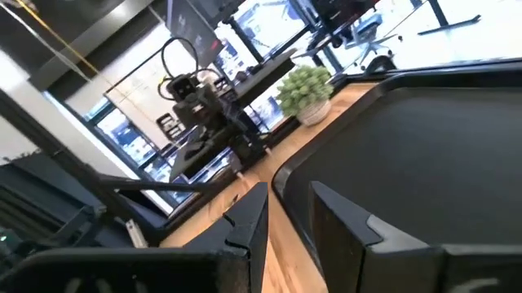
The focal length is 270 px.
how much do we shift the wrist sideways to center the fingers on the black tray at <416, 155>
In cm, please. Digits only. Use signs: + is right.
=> 19.8
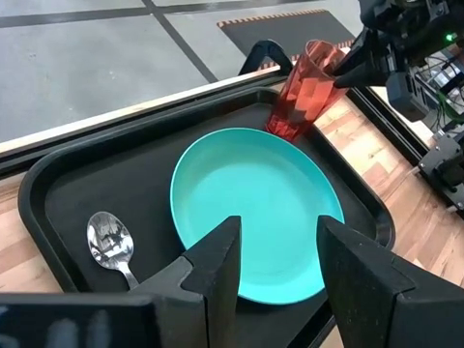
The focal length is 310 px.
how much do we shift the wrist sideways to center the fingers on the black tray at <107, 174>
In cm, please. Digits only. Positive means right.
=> -19.0
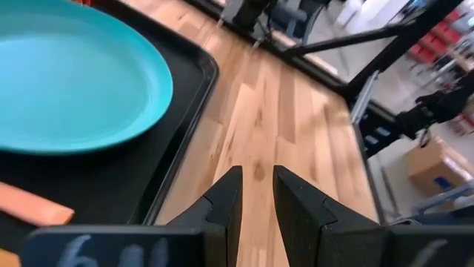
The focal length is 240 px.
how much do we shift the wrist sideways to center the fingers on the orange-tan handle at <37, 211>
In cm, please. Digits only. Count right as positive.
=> -17.2
